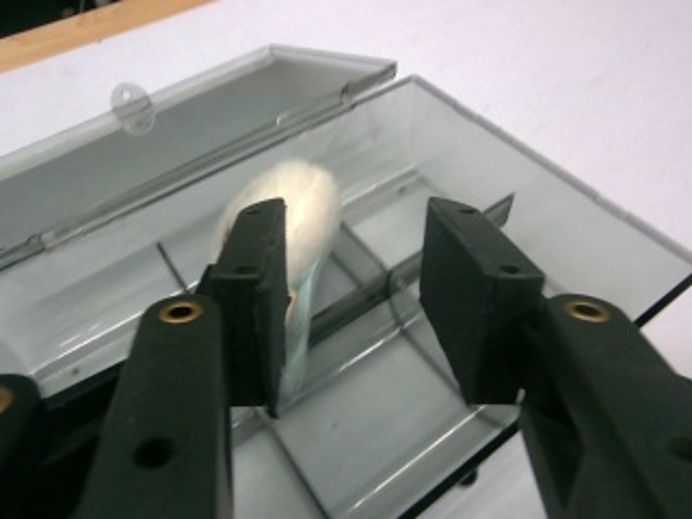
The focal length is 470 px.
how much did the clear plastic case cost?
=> can't tell from the photo
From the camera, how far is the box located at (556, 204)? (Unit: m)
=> 0.164
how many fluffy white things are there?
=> just one
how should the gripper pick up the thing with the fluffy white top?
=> close gently around its pale blue lower part and lift it straight up so the fluffy top doesn't get squashed.
